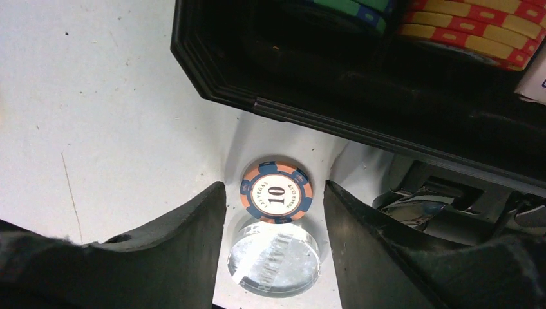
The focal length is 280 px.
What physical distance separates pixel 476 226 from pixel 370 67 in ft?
0.33

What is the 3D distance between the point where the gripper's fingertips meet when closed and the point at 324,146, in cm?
3.5

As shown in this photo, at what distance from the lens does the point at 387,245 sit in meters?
0.07

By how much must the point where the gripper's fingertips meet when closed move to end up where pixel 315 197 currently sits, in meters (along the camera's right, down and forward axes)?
(0.023, 0.006, 0.005)

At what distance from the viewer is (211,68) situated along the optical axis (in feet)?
0.26

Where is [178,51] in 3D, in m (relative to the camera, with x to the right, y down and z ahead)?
(-0.027, -0.029, 0.076)

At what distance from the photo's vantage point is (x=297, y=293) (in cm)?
18.0

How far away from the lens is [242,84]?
3.19 inches

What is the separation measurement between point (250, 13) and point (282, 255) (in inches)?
5.29

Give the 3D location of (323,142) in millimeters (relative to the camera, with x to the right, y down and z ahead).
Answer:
(24, -7, 140)

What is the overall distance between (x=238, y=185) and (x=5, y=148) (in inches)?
5.27

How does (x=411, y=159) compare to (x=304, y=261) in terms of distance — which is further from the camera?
(x=304, y=261)

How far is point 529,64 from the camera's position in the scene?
9.5 cm

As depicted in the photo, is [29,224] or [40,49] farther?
[29,224]

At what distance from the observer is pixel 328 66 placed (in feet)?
0.28

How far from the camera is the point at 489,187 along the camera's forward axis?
3.66 inches

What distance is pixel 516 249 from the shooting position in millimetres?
33

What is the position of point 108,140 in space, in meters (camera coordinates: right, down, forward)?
(-0.090, -0.008, 0.148)

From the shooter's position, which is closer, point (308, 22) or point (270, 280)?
point (308, 22)

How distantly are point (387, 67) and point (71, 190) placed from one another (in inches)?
7.23

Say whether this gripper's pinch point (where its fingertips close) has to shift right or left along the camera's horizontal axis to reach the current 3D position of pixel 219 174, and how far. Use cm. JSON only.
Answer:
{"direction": "left", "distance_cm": 3.0}

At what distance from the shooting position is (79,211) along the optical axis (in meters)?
0.17

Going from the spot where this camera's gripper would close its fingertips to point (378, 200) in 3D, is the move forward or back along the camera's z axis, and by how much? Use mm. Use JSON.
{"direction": "back", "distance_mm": 18}

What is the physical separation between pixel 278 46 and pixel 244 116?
2.22 inches

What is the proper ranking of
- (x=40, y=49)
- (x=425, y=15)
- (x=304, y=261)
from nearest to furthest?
(x=425, y=15) → (x=40, y=49) → (x=304, y=261)

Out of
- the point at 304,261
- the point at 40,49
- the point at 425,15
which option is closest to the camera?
the point at 425,15

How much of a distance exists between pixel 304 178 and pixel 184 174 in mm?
67
